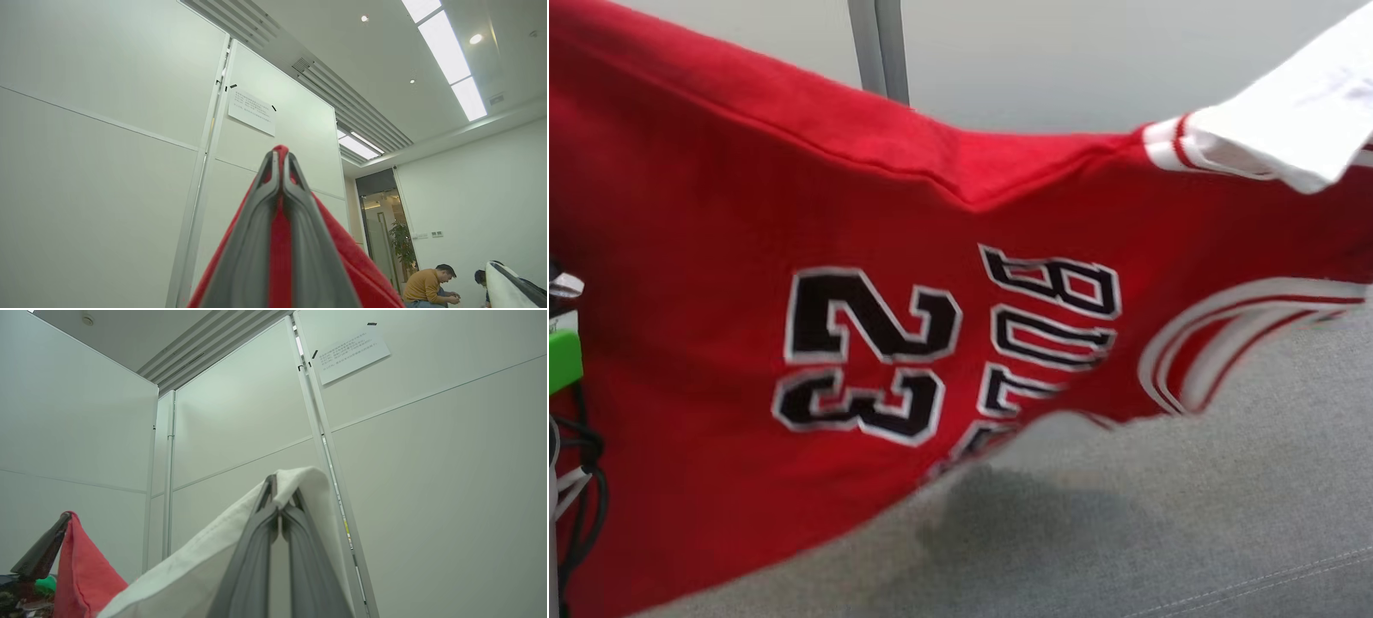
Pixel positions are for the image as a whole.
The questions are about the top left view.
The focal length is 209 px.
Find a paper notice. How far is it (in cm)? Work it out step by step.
Position in the image: (251, 111)
Endpoints: (229, 98), (275, 121)
Size in the image = √((275 − 229)² + (121 − 98)²) = 51 px
Real size ≈ 29.2 cm
Depth = focal length × real size / size in the image = 209 × 29.2 / 51 = 119.7 cm
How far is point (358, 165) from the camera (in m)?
3.693
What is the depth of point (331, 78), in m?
2.339
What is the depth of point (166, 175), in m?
0.733
